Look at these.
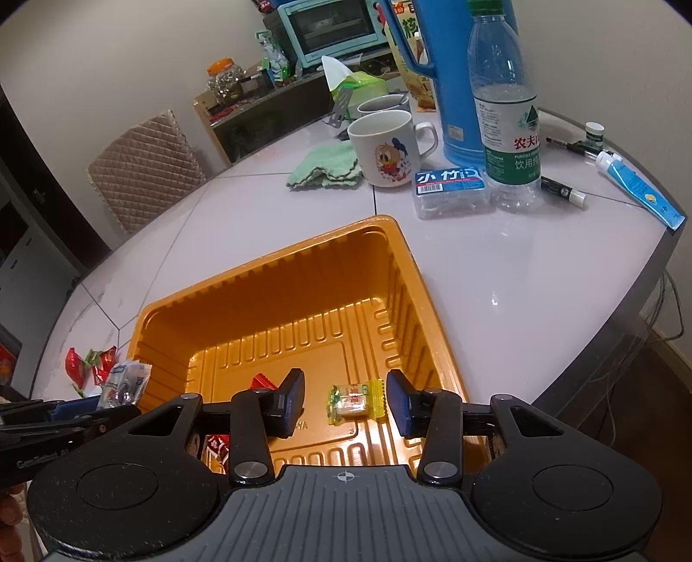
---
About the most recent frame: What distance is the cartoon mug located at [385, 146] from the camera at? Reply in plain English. 347 mm or so.
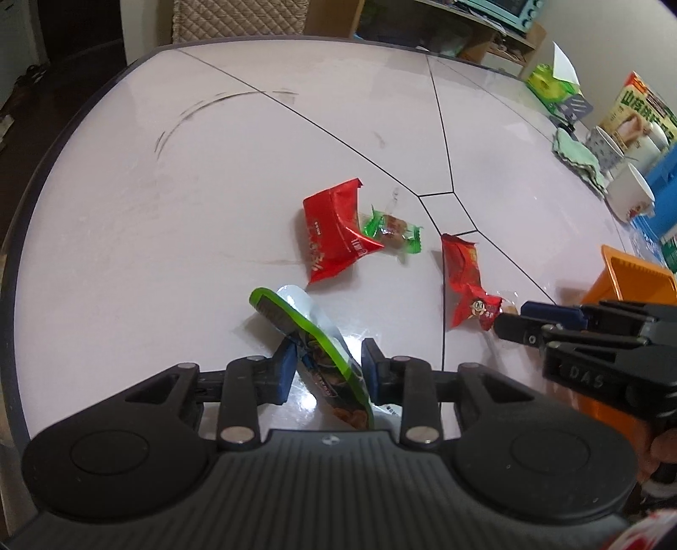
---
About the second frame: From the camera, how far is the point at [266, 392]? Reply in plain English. The depth is 98 mm.
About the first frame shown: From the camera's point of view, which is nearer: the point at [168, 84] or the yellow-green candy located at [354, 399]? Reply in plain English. The yellow-green candy located at [354, 399] is nearer the lens.
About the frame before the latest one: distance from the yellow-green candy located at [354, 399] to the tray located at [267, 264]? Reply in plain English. Roughly 133 mm.
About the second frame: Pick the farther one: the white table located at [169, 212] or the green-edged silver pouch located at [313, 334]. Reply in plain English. That's the white table.
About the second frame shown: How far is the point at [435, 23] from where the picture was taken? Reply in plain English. Looks like 1038 mm.
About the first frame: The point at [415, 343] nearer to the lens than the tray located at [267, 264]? yes
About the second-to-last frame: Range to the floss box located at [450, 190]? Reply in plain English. Its depth is about 318 mm.
